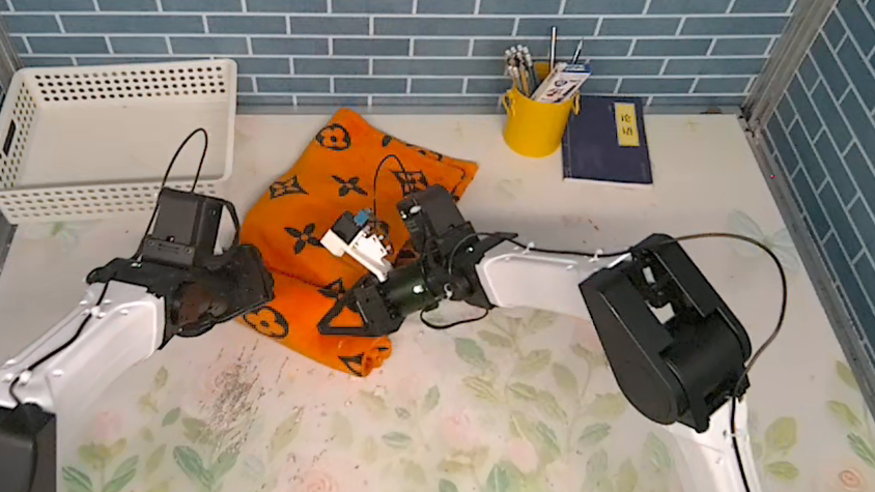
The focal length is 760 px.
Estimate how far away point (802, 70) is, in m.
1.165
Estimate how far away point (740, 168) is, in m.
1.177
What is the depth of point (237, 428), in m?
0.898
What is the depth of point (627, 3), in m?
1.119
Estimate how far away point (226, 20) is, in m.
1.130
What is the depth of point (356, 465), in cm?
87.2
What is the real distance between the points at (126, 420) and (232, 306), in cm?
22.0
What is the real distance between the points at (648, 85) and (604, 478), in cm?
64.4
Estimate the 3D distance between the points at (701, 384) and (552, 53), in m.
0.655
